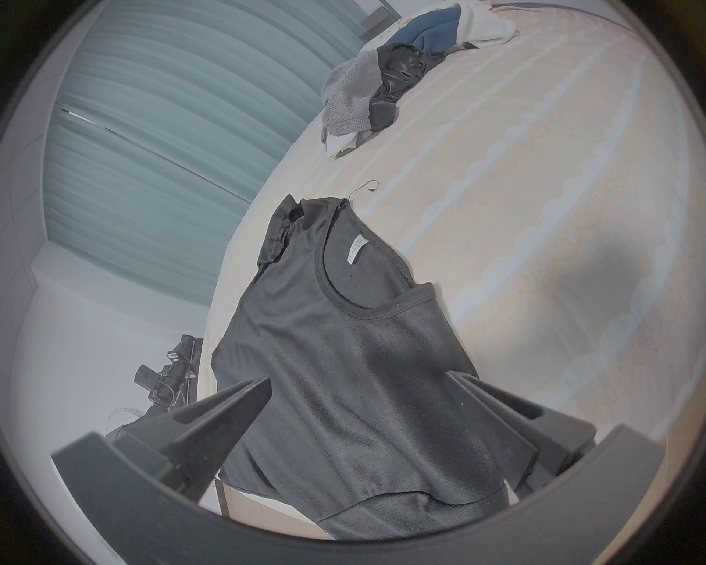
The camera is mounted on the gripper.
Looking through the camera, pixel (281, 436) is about 18 centimeters away.
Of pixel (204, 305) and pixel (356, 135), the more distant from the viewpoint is pixel (204, 305).
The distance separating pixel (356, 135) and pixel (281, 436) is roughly 45 centimeters.
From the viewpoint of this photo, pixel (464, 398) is 7 centimeters away.
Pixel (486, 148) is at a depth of 13 centimeters.
